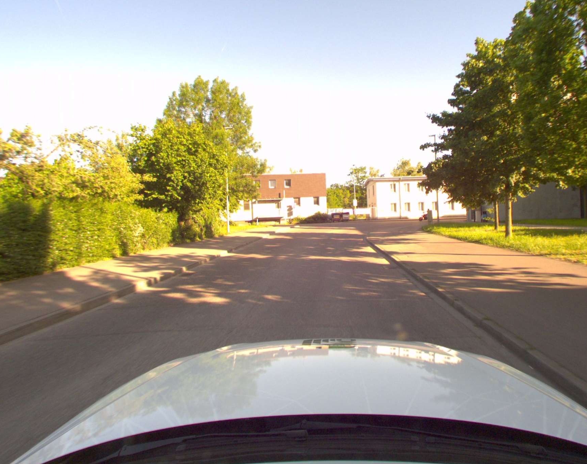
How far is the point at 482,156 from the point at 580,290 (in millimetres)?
7126

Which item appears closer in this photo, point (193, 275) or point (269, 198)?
point (193, 275)

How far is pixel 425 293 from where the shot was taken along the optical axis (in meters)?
6.05

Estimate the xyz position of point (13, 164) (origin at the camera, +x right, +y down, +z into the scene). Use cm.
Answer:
(-763, -188, 979)

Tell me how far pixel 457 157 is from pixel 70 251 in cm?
1295

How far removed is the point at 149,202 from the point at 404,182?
40.0m

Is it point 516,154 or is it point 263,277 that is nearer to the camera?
point 263,277

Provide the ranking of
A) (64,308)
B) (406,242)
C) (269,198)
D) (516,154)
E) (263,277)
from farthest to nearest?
(269,198) → (406,242) → (516,154) → (263,277) → (64,308)

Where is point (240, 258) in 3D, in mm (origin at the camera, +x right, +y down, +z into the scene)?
(-1871, 945, 12306)

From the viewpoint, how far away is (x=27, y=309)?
623cm

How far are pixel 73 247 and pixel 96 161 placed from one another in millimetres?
3120

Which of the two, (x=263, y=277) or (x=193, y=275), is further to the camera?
(x=193, y=275)

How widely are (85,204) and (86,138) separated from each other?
7.66 ft

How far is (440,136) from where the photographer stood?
14172mm

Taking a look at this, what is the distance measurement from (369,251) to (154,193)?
559 inches

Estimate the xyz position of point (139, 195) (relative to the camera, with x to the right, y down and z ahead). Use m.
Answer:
(-6.75, -1.65, 15.31)

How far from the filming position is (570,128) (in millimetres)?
7335

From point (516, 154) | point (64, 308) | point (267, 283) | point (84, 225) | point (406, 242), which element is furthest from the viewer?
point (406, 242)

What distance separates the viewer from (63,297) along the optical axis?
22.8ft

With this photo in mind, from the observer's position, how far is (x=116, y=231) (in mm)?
13648

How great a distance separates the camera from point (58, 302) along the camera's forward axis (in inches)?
258

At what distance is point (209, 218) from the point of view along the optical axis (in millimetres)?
23547

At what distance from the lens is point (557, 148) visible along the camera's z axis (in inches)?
310
